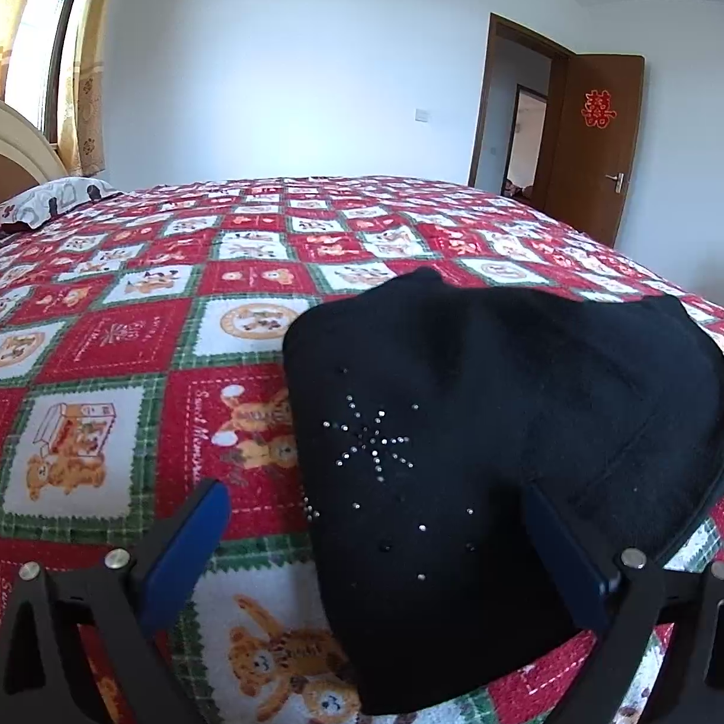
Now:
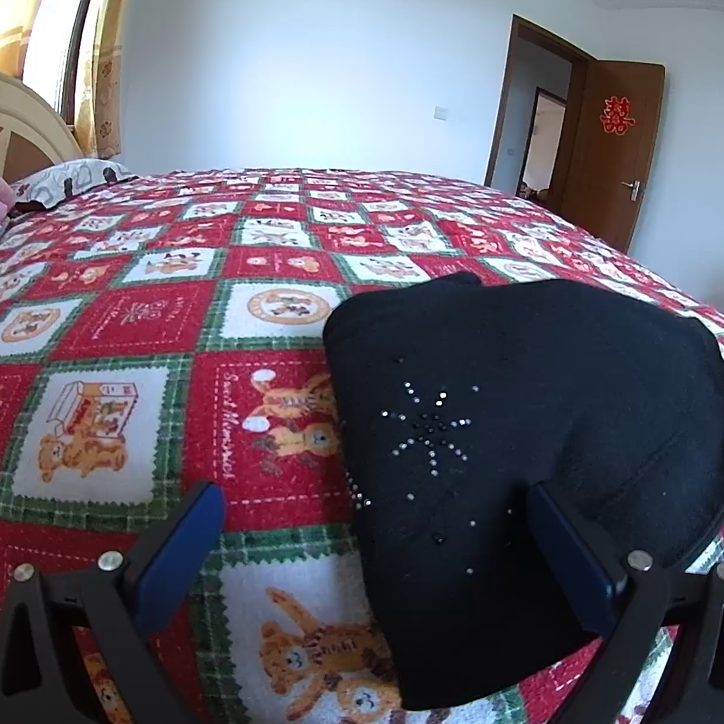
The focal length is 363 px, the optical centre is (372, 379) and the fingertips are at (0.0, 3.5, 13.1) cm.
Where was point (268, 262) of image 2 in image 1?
[243, 276]
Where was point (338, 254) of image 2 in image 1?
[313, 264]
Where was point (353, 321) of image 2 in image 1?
[305, 333]
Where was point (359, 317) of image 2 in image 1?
[310, 329]
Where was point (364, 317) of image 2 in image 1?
[315, 329]
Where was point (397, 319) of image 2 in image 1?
[347, 328]
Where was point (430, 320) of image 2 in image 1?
[380, 328]
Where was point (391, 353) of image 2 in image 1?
[336, 363]
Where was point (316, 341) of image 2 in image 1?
[285, 354]
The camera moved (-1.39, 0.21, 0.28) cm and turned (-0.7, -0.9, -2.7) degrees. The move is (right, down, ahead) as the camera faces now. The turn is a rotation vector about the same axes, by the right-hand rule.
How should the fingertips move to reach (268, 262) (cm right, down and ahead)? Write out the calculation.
Match in image 1: (243, 276)
Lens distortion: too large to triangulate
Estimated depth: about 28.8 cm
Right of the camera: about -8.9 cm
Down from the camera: about -10.0 cm
From the fingertips = (right, down, depth) - fingertips = (-8.9, -10.0, 28.8) - (0.0, 3.5, 13.1) = (-8.9, -13.5, 15.7) cm
Between the fingers? no
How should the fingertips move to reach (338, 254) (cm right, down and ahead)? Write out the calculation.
Match in image 1: (313, 264)
Lens distortion: small
Without the rotation = (313, 264) rotated by (0.7, 0.9, 2.7) degrees = (324, 257)
Disparity in x = 324 - 338 = -14 px
Pixels from centre = 324 - 372 = -48 px
Depth = (focal length * move right - pixels from centre * move ahead) / disparity = (363 * (-1.39) - (-48) * 0.28) / (-14) = (-504.57 - (-13.44)) / (-14) = -491.13 / (-14) = 35.1 cm
Right of the camera: about -3.5 cm
Down from the camera: about -12.7 cm
From the fingertips = (right, down, depth) - fingertips = (-3.5, -12.7, 35.1) - (0.0, 3.5, 13.1) = (-3.5, -16.2, 22.0) cm
Between the fingers? no
